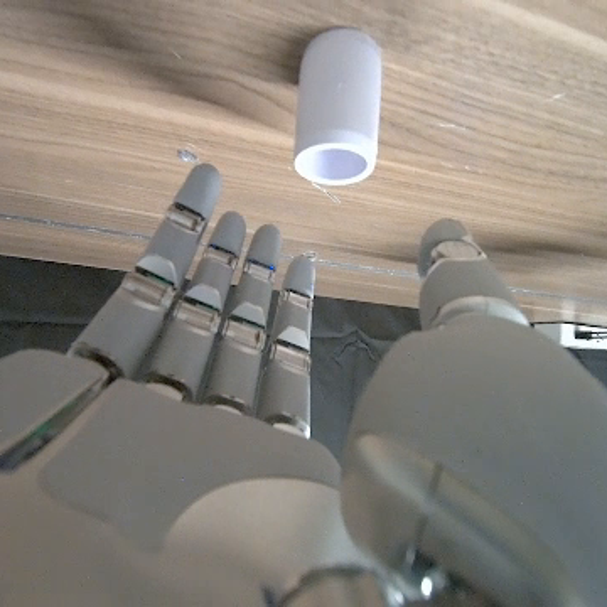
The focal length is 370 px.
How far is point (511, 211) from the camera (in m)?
0.287
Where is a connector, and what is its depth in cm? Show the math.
Position in the image: (338, 105)
Edges: (297, 104), (379, 110)
Size in the image = √((379 - 297)² + (110 - 104)²) = 82 px
Real size ≈ 3.1 cm
Depth = focal length · real size / size in the image = 370 · 3.1 / 82 = 14.0 cm
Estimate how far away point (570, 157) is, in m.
0.211
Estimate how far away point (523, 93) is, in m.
0.166
